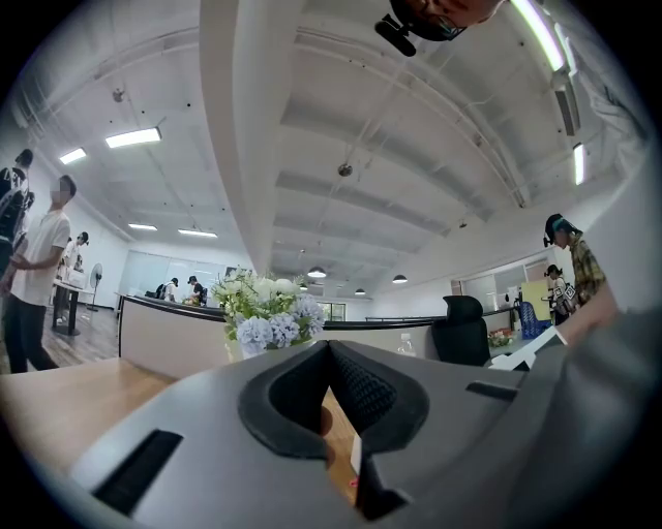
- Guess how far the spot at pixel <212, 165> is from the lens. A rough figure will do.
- About 86 in
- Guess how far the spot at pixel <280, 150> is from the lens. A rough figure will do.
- About 89 in
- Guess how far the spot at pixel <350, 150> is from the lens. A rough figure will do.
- About 87 in
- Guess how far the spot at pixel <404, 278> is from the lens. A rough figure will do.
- About 189 in
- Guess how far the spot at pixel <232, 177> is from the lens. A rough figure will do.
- About 47 in
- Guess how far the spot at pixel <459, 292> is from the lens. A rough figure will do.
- About 181 in
